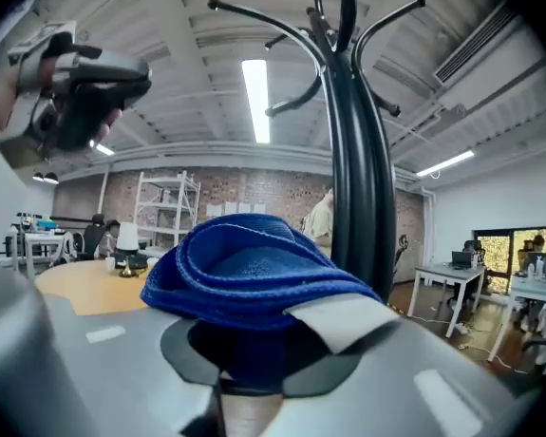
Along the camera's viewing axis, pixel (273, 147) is 84.7 inches out.
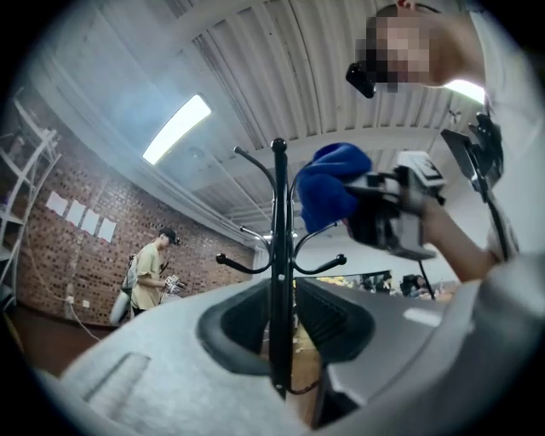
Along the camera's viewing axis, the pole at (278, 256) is 9.3 inches out.
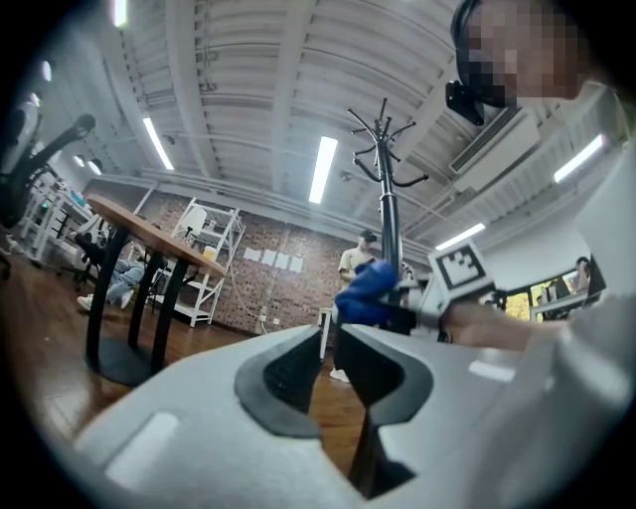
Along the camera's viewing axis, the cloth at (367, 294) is 8.7 inches out.
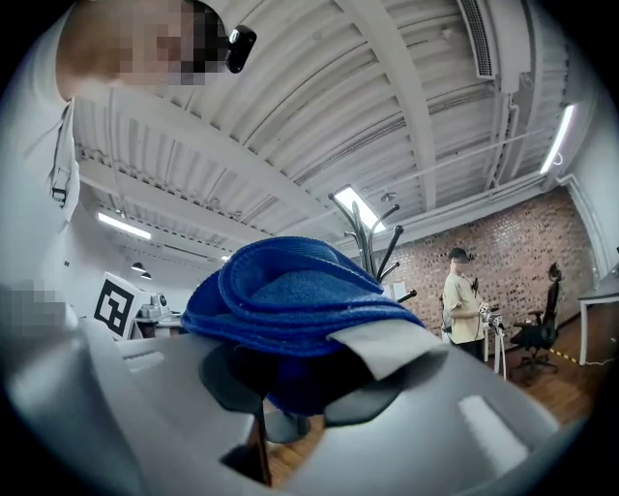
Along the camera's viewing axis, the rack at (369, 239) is 19.0 inches out.
